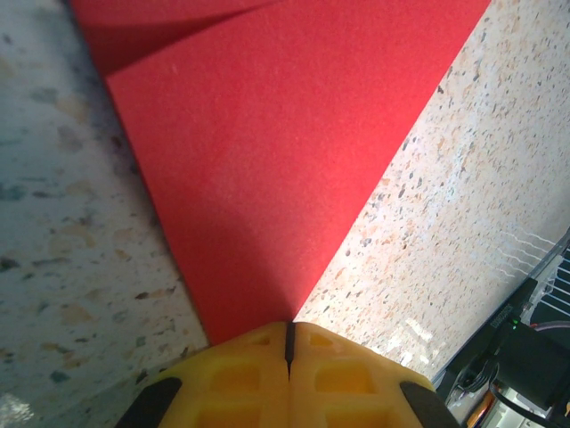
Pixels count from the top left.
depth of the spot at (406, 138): 94 mm
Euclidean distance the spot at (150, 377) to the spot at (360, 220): 63 mm
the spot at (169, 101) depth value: 47 mm
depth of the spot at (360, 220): 97 mm
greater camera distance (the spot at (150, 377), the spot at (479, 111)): The spot at (479, 111)
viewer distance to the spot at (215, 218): 61 mm
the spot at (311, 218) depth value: 79 mm
